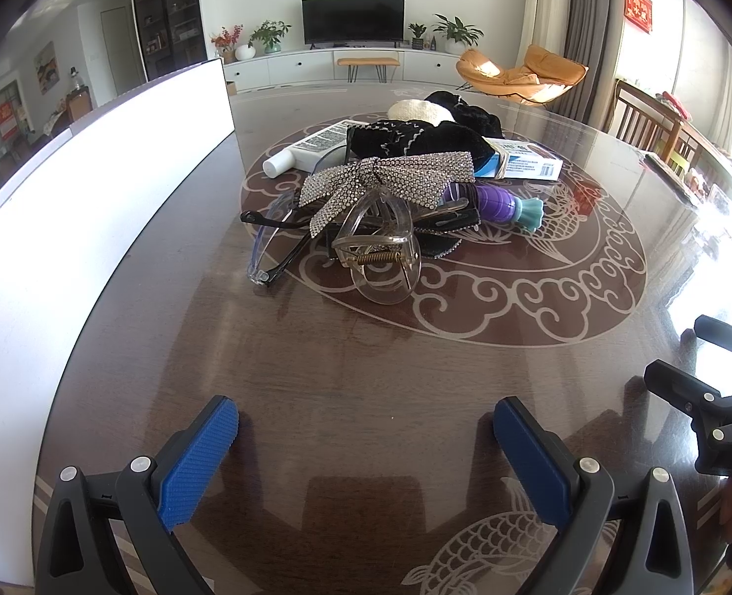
At which pixel can you see the rhinestone bow, and how far away, in centimeters? Don't guess: give "can't see it" if it isn't shown.

[386, 180], 12.3 cm

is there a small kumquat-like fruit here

no

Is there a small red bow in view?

no

Using depth, how far is the spot at pixel [280, 517] from the blue-white box near [524, 163]? Report lengths in centimeters. Don't guess: give "can't see it" if it isn't shown.

~28.7 cm

